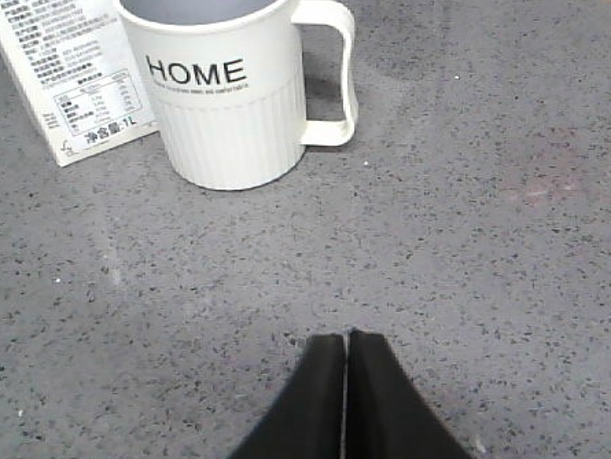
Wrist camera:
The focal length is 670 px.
measured depth of the spot at (187, 348) - 290 millimetres.
depth to the spot at (116, 344) - 294 millimetres.
closer to viewer the spot at (106, 287) vs the spot at (398, 452) - The spot at (398, 452).
est. distance the spot at (187, 348) to the spot at (434, 419) - 219 millimetres.
camera-to-spot at (317, 399) distance - 90 millimetres.
direct distance the spot at (398, 452)–the spot at (116, 344) - 239 millimetres.
the spot at (434, 419) depth estimate - 83 millimetres.
depth reading for the spot at (35, 428) - 270 millimetres.
